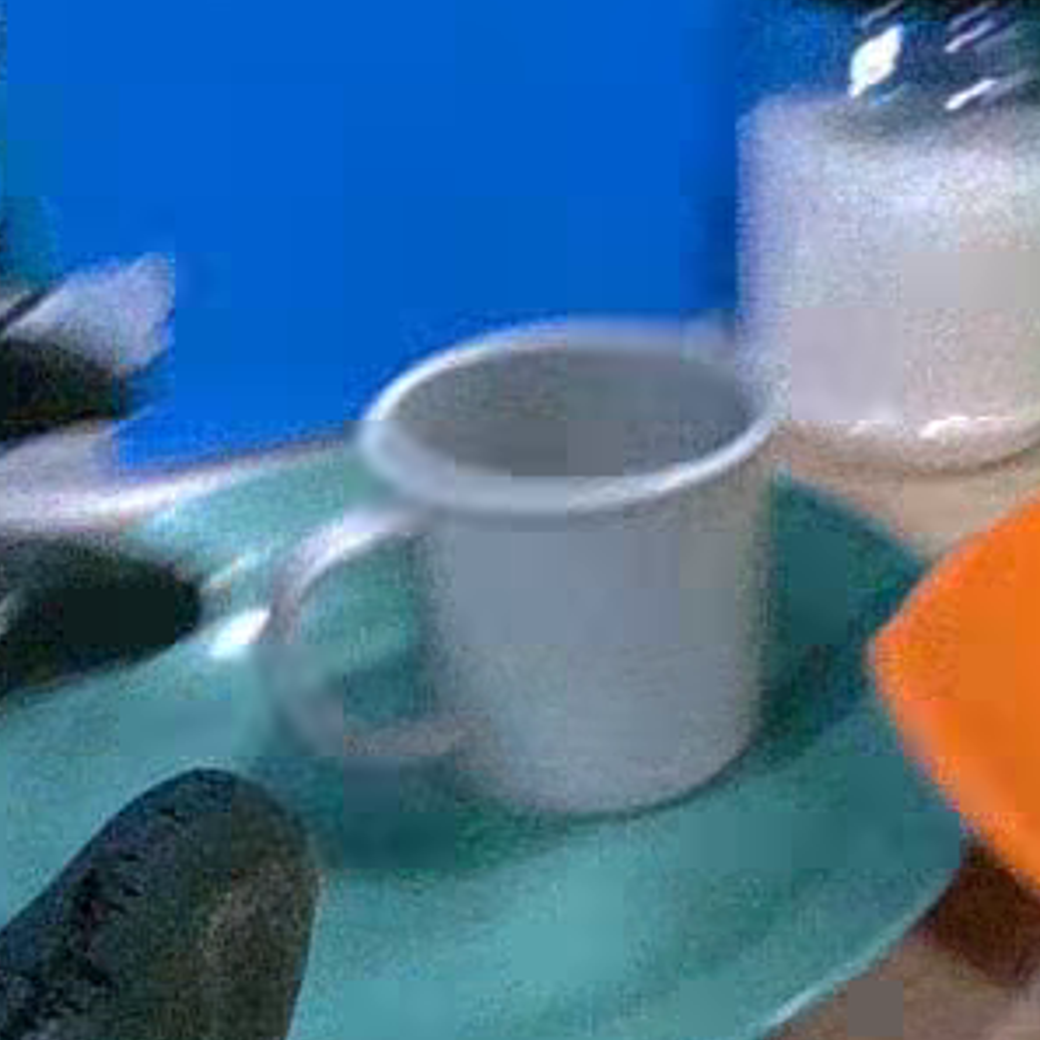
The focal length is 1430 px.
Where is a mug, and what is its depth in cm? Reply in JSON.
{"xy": [597, 621], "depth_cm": 27.1}
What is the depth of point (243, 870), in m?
0.09
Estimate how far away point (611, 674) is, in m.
0.28
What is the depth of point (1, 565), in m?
0.23
